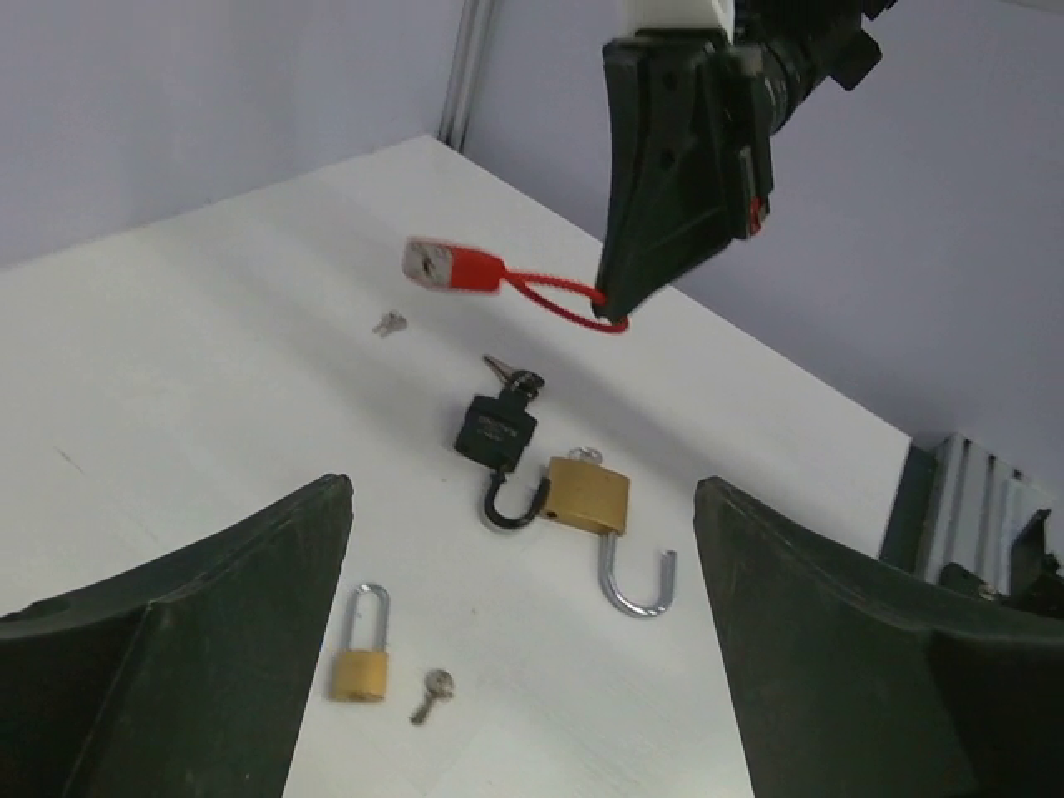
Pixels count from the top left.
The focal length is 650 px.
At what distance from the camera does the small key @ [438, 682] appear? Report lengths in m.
0.39 m from the camera.
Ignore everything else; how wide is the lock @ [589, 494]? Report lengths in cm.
Roughly 6 cm.
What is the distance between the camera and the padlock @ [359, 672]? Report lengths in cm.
Maybe 37 cm.
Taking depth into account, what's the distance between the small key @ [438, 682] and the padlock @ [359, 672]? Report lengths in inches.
Approximately 2 in.
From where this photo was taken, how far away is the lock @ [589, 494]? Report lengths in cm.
Depth: 50 cm.
